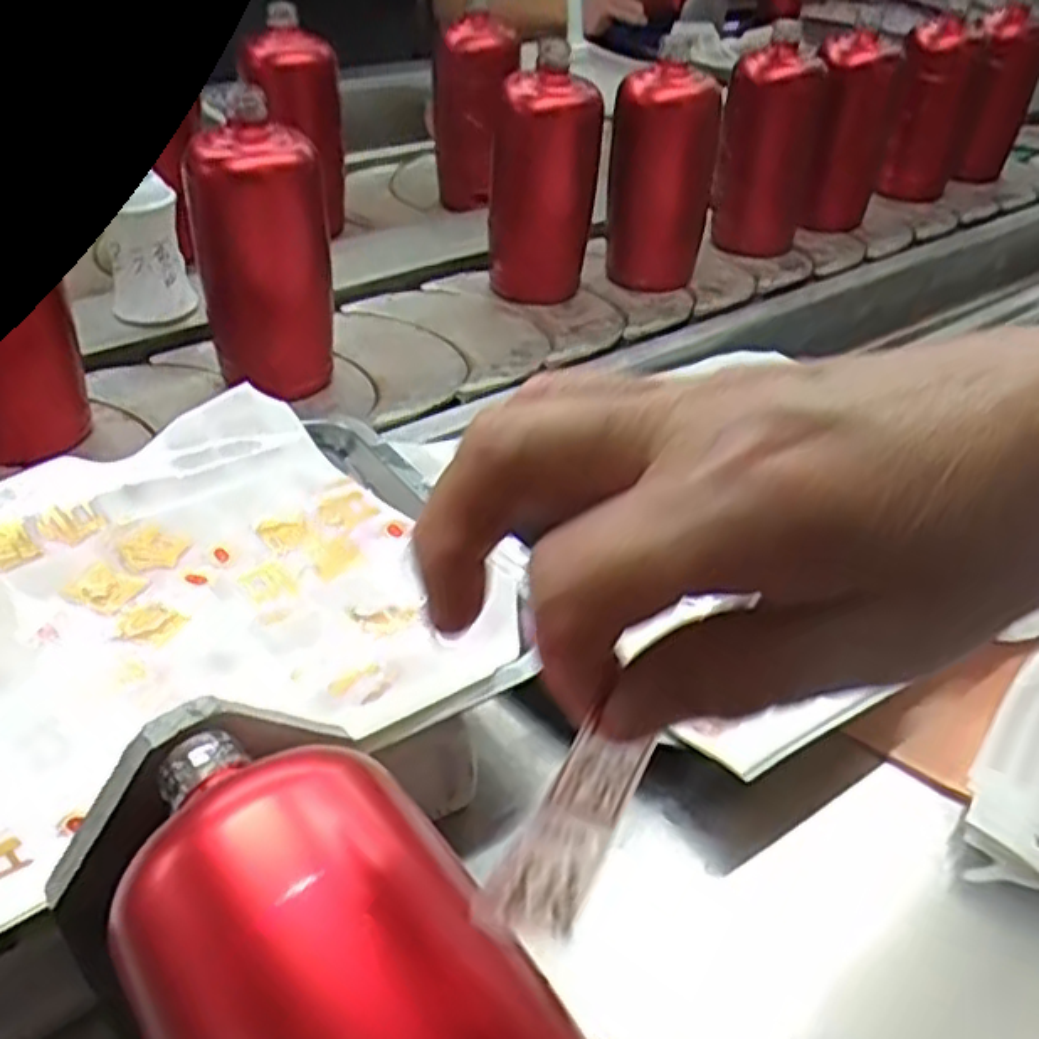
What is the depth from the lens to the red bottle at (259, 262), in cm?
62.2
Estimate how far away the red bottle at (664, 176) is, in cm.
78.8
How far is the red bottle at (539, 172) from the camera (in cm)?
76.6
